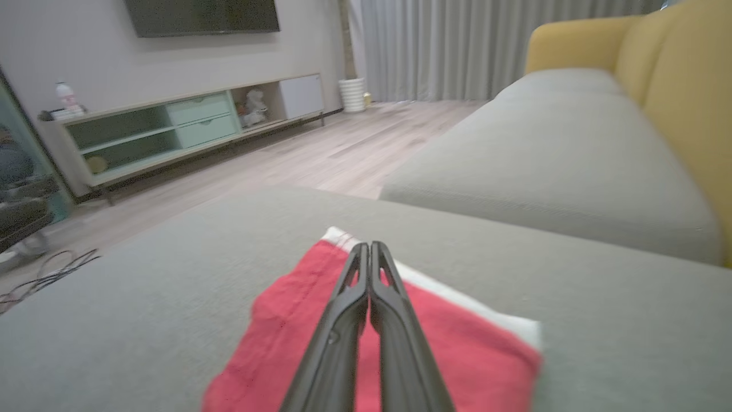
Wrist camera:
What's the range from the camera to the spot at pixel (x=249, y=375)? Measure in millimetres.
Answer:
151 mm
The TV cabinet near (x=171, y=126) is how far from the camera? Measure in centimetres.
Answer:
181.0 cm
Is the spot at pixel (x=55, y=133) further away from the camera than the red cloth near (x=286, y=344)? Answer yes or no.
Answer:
Yes
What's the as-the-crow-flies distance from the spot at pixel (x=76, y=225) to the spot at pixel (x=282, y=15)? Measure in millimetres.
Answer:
2419 mm
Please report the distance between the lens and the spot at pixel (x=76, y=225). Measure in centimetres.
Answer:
145.5 cm
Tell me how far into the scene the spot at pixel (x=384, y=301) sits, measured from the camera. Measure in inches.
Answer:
3.0 in
